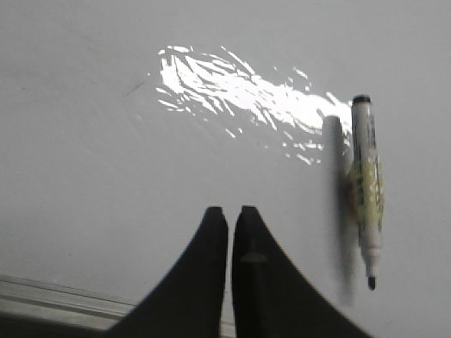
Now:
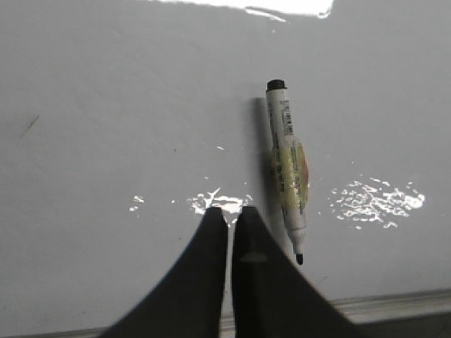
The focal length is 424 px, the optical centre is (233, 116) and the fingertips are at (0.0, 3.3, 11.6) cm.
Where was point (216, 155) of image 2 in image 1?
[296, 162]
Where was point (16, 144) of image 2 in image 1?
[120, 101]
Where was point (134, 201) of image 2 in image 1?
[215, 185]
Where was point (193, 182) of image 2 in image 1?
[272, 182]
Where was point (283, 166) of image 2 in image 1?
[364, 177]
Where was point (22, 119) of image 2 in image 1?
[130, 80]
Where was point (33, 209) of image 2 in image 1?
[122, 164]
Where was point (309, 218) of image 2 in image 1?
[385, 241]
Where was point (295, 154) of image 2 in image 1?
[377, 169]
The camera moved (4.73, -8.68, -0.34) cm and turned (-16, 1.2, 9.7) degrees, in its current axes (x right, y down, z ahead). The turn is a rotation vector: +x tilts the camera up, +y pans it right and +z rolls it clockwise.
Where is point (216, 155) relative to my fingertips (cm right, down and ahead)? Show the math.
In image 1: (296, 162)
Lens distortion: small
Without the rotation = (296, 162) rotated by (16, -1.2, -9.7) degrees = (284, 33)
Disparity in y = 33 − 155 = -122 px
Pixels from centre = 33 − 116 = -83 px
Depth = (focal length × move down − pixels from centre × move ahead) ÷ disparity = (424 × (-8.68) − (-83) × (-0.34)) ÷ (-122) = (-3680.32 − 28.22) ÷ (-122) = -3708.54 ÷ (-122) = 30.4 cm
Right of the camera = (x − centre x) × depth ÷ focal length = (216 − 233) × 30.4 ÷ 424 = -1.2 cm
Down from the camera = (y − centre y) × depth ÷ focal length = (155 − 116) × 30.4 ÷ 424 = 2.8 cm
Offset = (right, down, depth) − fingertips = (-1.2, 2.8, 30.4) − (0.0, 3.3, 11.6) = (-1.2, -0.5, 18.8) cm
Between the fingers? no
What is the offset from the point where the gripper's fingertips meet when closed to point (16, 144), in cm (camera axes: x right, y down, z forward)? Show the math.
In image 1: (120, 101)
Lens distortion: small
Without the rotation = (120, 101) rotated by (16, -1.2, -9.7) degrees = (94, 0)
Disparity in y = 0 − 144 = -144 px
Pixels from centre = 0 − 116 = -116 px
Depth = (focal length × move down − pixels from centre × move ahead) ÷ disparity = (424 × (-8.68) − (-116) × (-0.34)) ÷ (-144) = (-3680.32 − 39.44) ÷ (-144) = -3719.76 ÷ (-144) = 25.8 cm
Right of the camera ≈ -13.0 cm
Down from the camera ≈ 1.7 cm
Offset = (right, down, depth) − fingertips = (-13.0, 1.7, 25.8) − (0.0, 3.3, 11.6) = (-13.0, -1.6, 14.2) cm
Between the fingers? no
